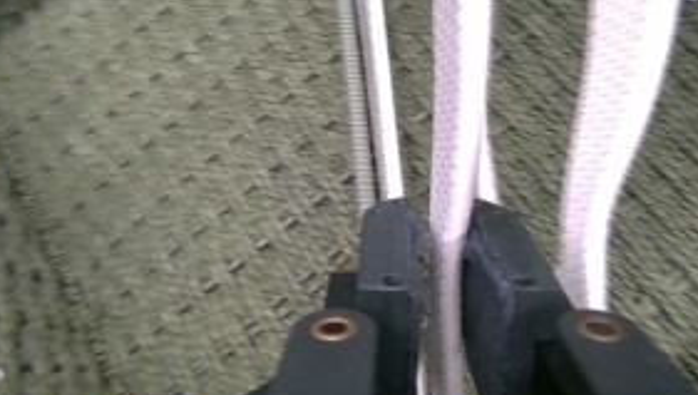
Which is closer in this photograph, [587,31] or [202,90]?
[587,31]

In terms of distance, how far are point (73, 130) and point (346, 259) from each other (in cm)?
14.1

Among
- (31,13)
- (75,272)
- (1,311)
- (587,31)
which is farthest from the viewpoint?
(31,13)

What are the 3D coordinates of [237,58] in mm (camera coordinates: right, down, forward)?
(-47, -59, 235)

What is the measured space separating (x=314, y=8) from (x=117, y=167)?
10.7cm

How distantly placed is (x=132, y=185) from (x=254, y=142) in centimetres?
5.5

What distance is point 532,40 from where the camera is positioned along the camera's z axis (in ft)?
0.669

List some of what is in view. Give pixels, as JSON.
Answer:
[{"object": "thin white hanger bar", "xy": [453, 65]}]

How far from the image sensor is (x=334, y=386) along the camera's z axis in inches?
2.38

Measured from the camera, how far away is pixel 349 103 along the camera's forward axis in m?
0.215

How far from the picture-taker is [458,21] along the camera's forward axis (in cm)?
7.7

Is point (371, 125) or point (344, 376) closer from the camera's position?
point (344, 376)

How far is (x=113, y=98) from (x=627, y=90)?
0.226m

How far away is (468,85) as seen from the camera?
0.080m

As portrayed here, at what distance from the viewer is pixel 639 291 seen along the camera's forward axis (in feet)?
0.555

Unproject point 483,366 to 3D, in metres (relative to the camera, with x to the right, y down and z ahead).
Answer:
(0.021, 0.027, 0.083)

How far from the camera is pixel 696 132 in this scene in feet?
0.588

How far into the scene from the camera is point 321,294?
0.194m
